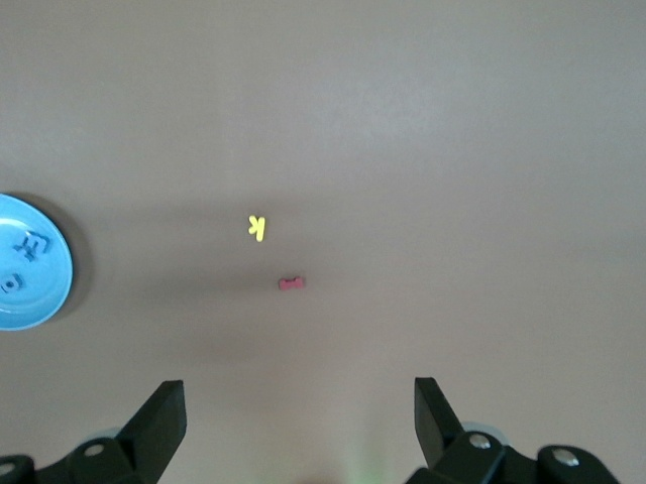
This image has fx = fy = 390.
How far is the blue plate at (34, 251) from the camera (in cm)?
56.6
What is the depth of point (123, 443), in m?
0.112
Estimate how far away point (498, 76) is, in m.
0.522
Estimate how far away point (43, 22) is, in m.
0.491
